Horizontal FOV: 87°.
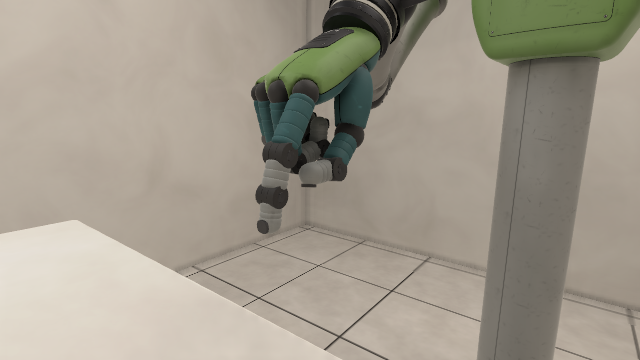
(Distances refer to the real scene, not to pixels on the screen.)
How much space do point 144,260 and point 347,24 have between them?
40.5 centimetres

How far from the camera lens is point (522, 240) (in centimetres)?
68.4

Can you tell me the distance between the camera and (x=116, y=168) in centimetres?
169.1

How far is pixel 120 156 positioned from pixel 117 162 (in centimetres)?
3.3

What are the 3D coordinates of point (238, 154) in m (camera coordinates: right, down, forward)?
(-0.546, -0.171, 2.283)

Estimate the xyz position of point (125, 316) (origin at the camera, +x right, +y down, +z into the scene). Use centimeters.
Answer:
(-19.4, 13.6, 33.9)

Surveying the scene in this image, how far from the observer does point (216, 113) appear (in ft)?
6.92

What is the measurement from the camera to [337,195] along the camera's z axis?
269.3 cm

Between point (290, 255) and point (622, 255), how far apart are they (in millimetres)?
1800

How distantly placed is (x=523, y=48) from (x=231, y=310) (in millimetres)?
637

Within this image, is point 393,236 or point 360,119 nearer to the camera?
point 360,119

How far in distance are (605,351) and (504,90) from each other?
4.277 ft

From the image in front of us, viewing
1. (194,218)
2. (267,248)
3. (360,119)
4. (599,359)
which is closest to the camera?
(360,119)

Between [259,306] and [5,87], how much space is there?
1.40 m

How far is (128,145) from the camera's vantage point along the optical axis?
5.651 ft

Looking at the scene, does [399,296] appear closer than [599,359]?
No

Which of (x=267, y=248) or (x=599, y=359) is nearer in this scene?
(x=599, y=359)

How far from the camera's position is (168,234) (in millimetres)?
1954

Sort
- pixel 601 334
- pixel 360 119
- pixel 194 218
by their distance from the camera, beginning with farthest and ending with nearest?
pixel 194 218, pixel 601 334, pixel 360 119

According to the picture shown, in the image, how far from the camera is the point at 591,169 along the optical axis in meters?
1.71

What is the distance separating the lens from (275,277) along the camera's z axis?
197.2 cm

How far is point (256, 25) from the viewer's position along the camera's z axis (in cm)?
227.0

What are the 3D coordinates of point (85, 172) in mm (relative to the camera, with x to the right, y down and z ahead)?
(-1092, -35, 1587)
